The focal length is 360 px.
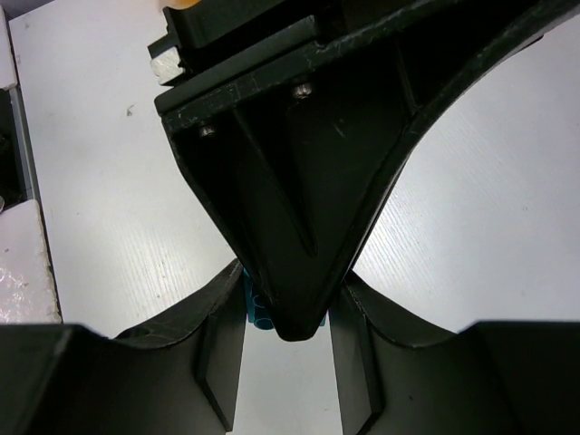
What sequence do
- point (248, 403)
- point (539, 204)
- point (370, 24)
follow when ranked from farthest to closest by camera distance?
point (539, 204) → point (248, 403) → point (370, 24)

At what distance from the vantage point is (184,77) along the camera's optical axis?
0.09 metres

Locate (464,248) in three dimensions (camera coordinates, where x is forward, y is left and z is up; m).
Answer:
(0.344, -0.172, -0.032)

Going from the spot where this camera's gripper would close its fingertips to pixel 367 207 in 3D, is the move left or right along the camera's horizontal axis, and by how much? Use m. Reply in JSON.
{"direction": "right", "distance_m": 0.021}

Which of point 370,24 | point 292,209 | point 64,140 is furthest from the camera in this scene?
point 64,140

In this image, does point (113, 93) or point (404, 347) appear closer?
point (404, 347)

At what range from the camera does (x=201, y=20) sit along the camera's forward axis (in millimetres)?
88

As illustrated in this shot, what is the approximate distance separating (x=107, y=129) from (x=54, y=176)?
88 mm

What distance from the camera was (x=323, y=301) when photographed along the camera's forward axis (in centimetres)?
11.3

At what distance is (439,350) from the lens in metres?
0.04

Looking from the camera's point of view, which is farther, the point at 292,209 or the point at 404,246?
the point at 404,246

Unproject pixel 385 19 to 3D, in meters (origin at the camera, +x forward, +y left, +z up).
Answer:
(0.069, -0.019, 0.038)

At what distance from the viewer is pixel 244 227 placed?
0.11 metres

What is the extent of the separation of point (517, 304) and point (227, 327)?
32.0cm

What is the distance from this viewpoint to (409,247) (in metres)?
0.35

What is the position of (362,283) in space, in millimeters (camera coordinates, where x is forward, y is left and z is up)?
(110, -23, -21)

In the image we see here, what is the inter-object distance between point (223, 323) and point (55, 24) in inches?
25.96

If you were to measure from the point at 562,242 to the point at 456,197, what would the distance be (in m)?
0.10

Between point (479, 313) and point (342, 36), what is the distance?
32.4 cm

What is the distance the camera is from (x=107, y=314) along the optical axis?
1.223 ft

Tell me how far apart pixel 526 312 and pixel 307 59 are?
342 millimetres

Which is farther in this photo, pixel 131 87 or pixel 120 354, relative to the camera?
pixel 131 87

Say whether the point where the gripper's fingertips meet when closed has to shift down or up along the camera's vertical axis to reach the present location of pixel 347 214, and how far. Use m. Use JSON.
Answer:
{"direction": "up", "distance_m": 0.021}

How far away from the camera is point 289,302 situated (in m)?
0.12

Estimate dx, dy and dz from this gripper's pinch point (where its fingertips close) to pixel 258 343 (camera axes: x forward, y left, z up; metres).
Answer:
(0.192, 0.027, -0.101)

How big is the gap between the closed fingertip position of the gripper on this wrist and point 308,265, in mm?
40

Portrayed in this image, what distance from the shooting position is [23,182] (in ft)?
1.47
